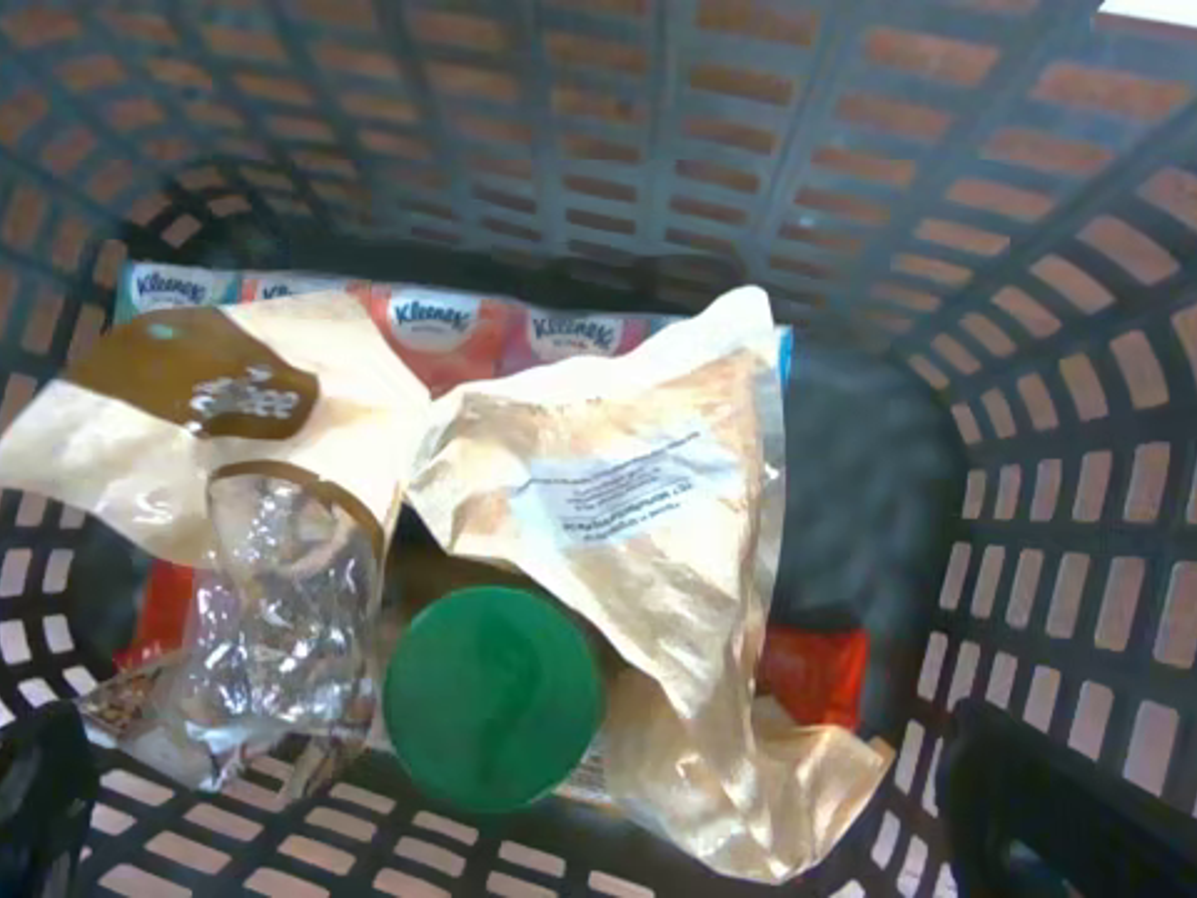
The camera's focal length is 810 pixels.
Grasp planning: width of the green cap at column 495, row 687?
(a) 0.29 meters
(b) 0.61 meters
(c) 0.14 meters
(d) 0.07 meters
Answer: d
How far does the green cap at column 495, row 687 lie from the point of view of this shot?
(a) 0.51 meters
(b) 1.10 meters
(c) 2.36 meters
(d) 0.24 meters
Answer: d
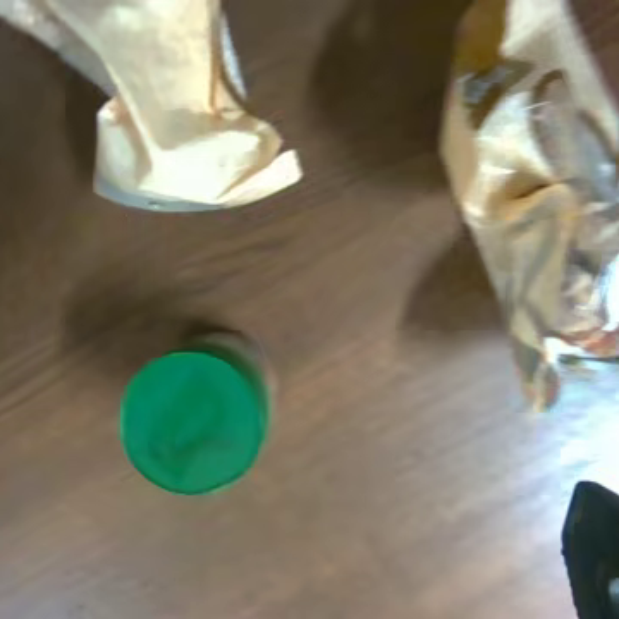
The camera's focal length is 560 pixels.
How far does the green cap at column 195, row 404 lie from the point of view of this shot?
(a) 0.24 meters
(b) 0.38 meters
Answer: a
